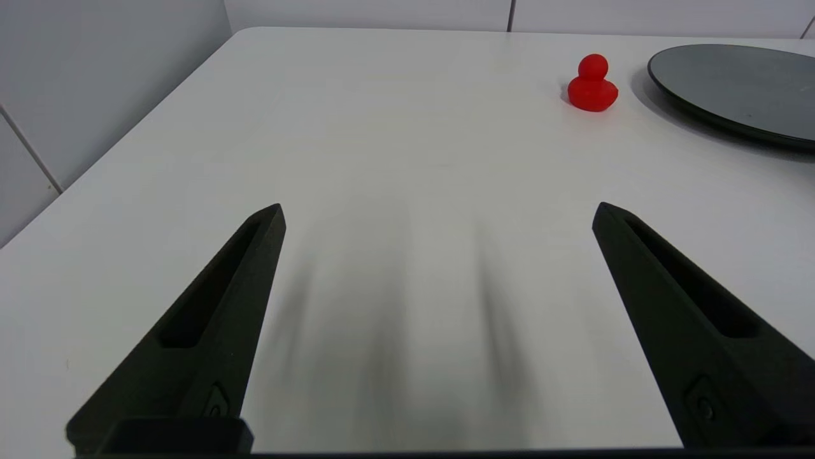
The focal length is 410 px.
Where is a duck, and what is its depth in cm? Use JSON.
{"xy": [591, 87], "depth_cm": 38.2}
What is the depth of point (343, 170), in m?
0.316
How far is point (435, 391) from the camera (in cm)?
18.7
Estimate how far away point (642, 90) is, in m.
0.431
